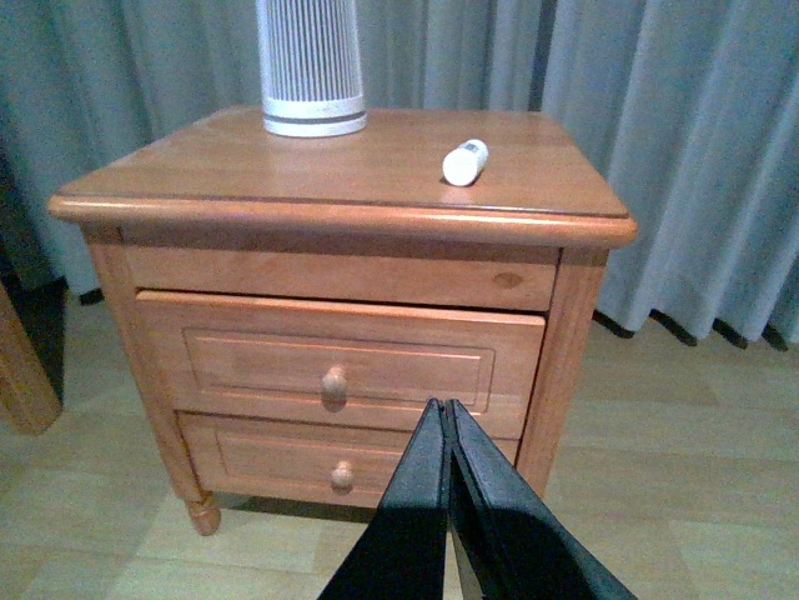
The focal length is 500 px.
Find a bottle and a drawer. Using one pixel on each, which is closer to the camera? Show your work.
Bottle: at (465, 163), depth: about 42.1 cm
Drawer: at (333, 363), depth: about 48.6 cm
Depths: 42.1 < 48.6
Answer: bottle
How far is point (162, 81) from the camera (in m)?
0.873
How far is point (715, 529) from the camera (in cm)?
70.8
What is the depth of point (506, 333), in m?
0.450
